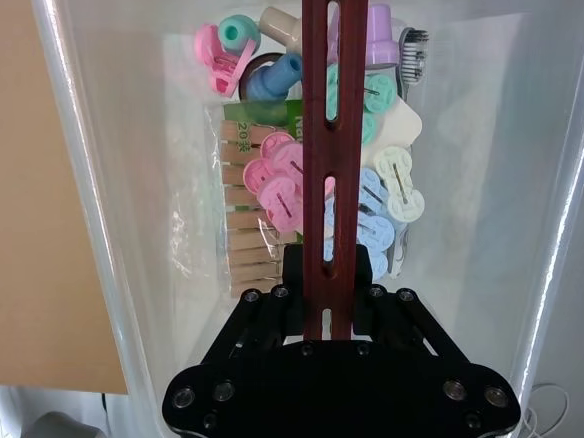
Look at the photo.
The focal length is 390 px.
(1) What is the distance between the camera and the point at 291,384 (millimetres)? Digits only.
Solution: 111
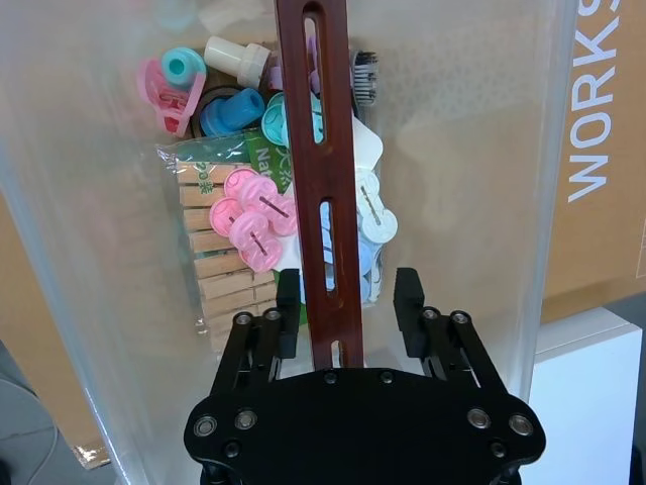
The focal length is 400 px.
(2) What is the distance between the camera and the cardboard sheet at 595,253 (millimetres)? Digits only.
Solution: 381
